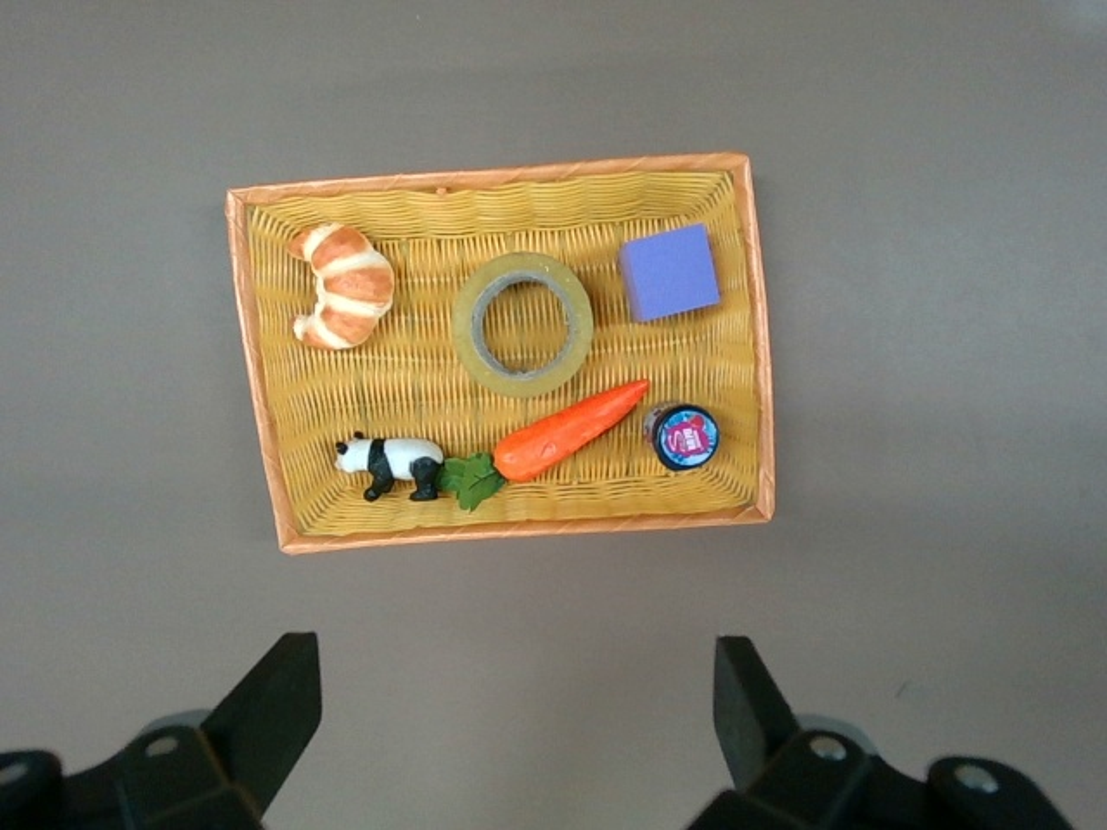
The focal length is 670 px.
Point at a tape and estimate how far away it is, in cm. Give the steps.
Position in the image: (512, 268)
Opposite edges: (522, 253), (522, 396)
Apparent span = 396 - 253 = 143 px
Physical span ~ 11.0 cm
Depth = focal length * physical span / apparent span = 670 * 11.0 / 143 = 51.5 cm
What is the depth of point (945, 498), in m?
0.584
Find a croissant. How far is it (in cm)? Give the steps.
Position in the image: (355, 277)
Opposite edges: (338, 223), (346, 349)
Apparent span = sqrt((346 - 338)**2 + (349 - 223)**2) = 126 px
Physical span ~ 9.8 cm
Depth = focal length * physical span / apparent span = 670 * 9.8 / 126 = 52.1 cm
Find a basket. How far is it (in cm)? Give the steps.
Position in the image: (440, 225)
Opposite edges: (250, 372), (766, 334)
Apparent span = sqrt((766 - 250)**2 + (372 - 334)**2) = 517 px
Physical span ~ 39.5 cm
Depth = focal length * physical span / apparent span = 670 * 39.5 / 517 = 51.2 cm
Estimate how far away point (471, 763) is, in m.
0.608
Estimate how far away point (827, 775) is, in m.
0.098
